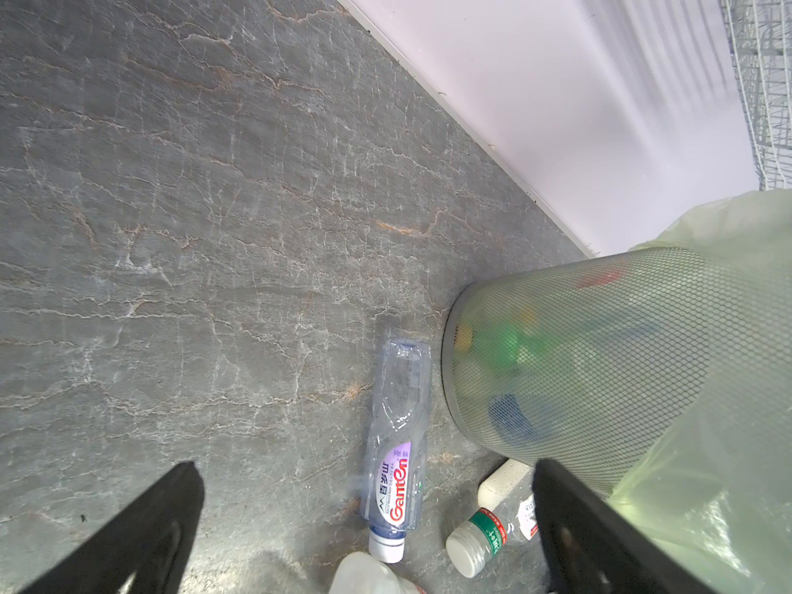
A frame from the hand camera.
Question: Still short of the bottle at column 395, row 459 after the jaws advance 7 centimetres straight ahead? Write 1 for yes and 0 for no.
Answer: 1

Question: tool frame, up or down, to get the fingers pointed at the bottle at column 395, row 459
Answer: down

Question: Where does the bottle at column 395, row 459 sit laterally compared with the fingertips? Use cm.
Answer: right by 3.4

